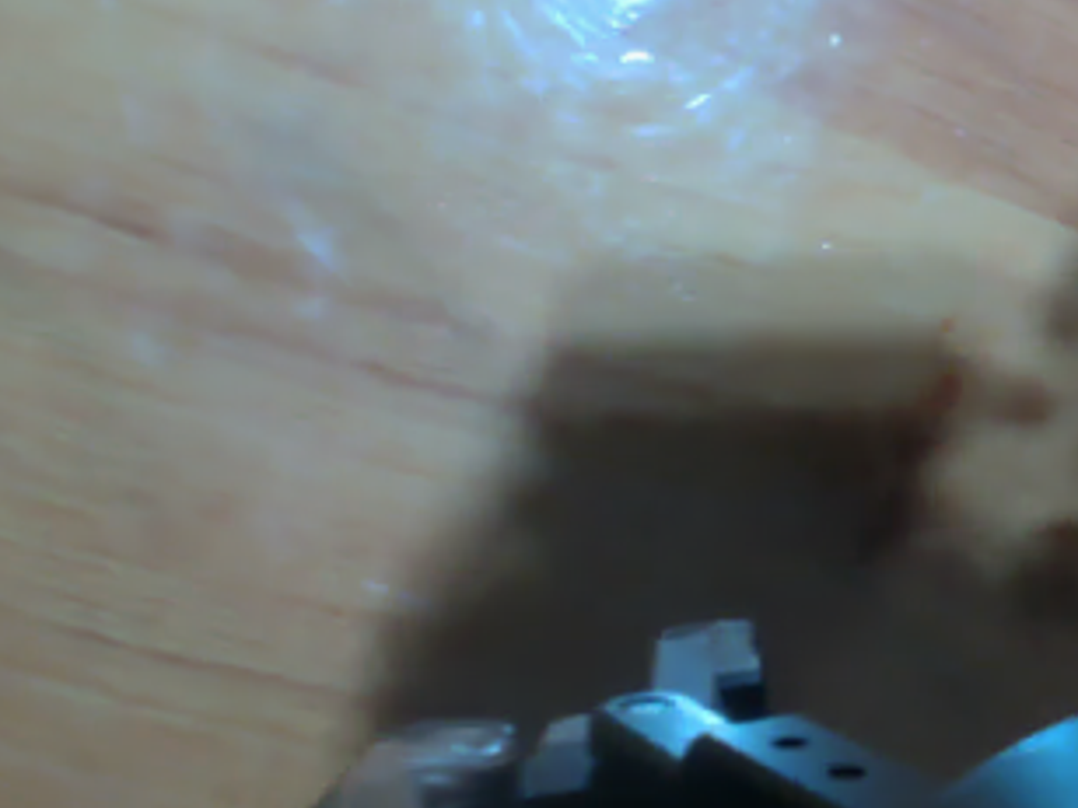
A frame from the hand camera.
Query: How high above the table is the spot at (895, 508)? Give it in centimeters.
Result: 0.0 cm
